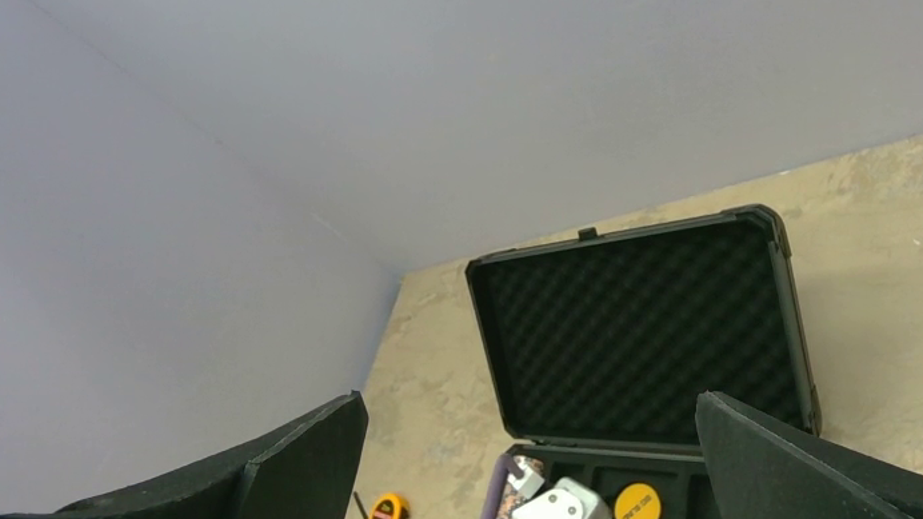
* **the lid distance from fingertips (inches):** 16.7
